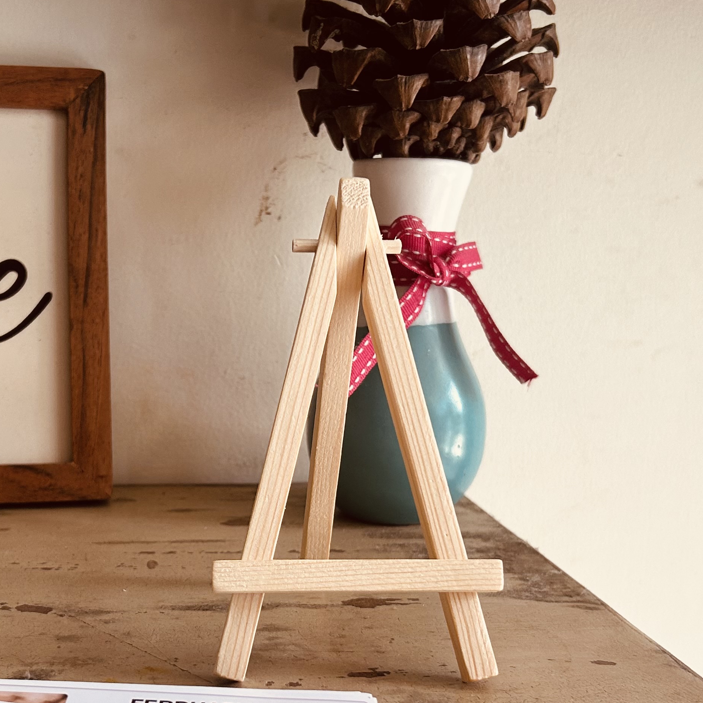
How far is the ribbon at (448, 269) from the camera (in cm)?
44.1
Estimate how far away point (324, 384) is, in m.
0.291
